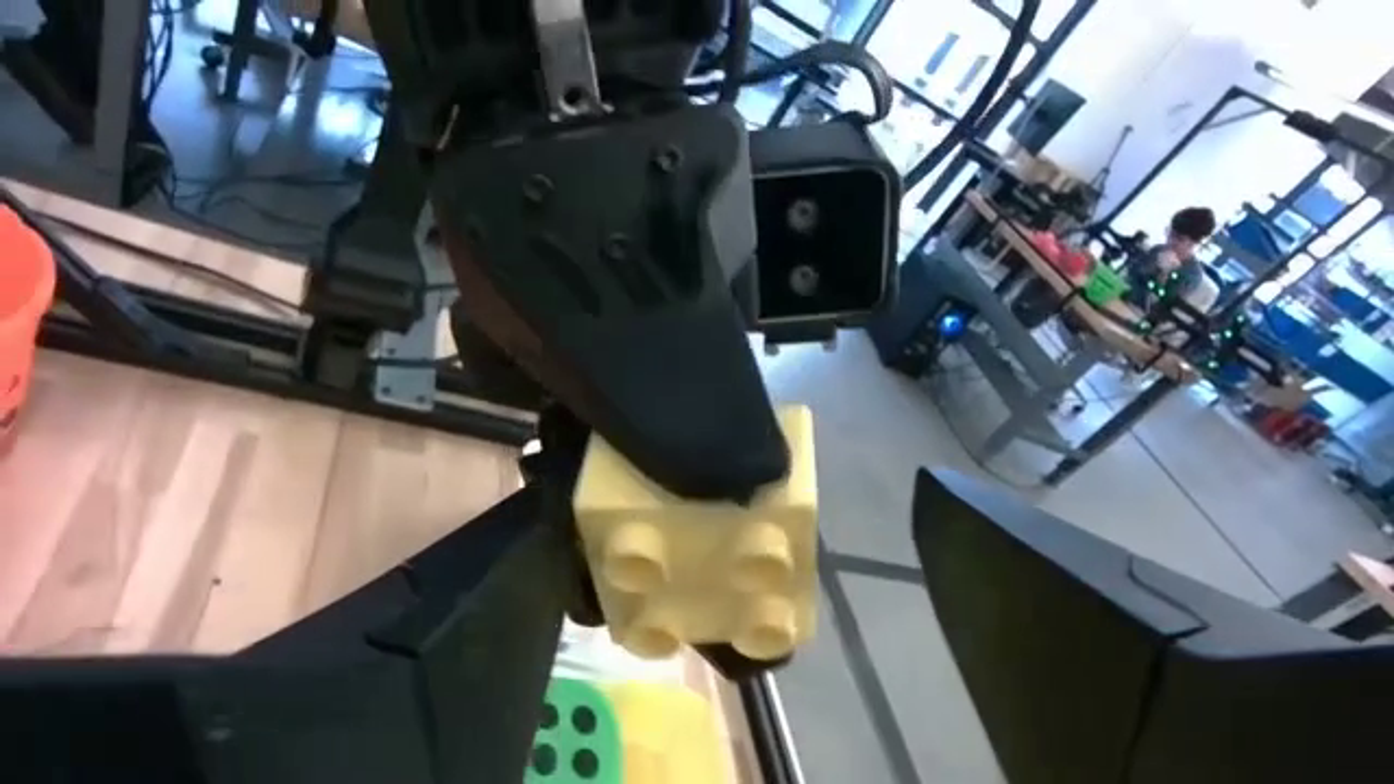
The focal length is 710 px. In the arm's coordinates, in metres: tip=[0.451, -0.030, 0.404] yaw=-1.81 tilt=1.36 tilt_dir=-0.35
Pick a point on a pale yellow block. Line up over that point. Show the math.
Pale yellow block: pixel (704, 567)
Going straight down, the gripper lands at: (760, 510)
Error right in the picture: about -0.009 m
Error up in the picture: about -0.015 m
Picture right, in the arm's axes = (cos(yaw), sin(yaw)) = (cos(-1.81), sin(-1.81)) = (-0.237, -0.972)
Picture up, in the arm's axes = (-sin(yaw), cos(yaw)) = (0.972, -0.237)
Move = error right * picture right + error up * picture up = -0.009 * (-0.237, -0.972) + (-0.015) * (0.972, -0.237) = (-0.012, 0.012) m
Goal = tip + move = (0.451, -0.030) + (-0.012, 0.012) = (0.439, -0.018) m
Distance to move = sqrt((-0.012)^2 + 0.012^2) = 0.017 m
Already lined up (within 0.02 m)? 0.017 < 0.02, so yes
